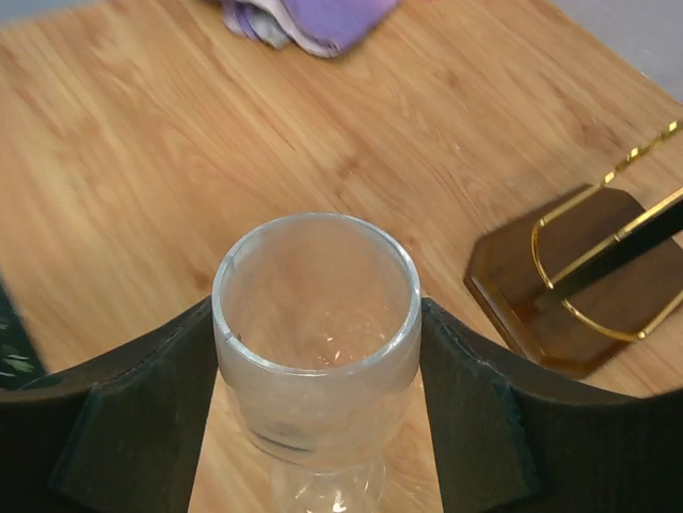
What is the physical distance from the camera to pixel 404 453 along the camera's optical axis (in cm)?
28.4

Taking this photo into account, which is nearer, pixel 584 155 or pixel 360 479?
pixel 360 479

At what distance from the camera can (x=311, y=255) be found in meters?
0.144

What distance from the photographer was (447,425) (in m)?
0.107

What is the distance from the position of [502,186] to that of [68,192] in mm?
387

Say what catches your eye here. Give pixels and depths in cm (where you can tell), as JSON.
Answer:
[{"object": "purple cloth", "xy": [310, 20], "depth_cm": 43.9}, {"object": "clear wine glass", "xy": [315, 310]}, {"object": "wine glass rack", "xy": [582, 283]}]

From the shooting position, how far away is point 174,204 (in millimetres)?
344

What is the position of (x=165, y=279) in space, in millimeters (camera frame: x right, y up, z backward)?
(-131, -19, -315)

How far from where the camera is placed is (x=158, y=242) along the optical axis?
327 mm

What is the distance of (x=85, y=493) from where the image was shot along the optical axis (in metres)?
0.069

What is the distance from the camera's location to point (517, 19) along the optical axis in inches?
21.22

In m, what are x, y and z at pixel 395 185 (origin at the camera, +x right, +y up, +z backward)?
(0.053, 0.063, -0.386)

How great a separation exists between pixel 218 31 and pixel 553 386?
1.596 feet

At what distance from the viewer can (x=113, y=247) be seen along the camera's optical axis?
32.0cm

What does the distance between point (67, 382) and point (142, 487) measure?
28 millimetres

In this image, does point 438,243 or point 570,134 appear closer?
point 438,243

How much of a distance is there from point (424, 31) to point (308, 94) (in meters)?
0.186

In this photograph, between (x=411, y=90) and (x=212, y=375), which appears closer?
(x=212, y=375)
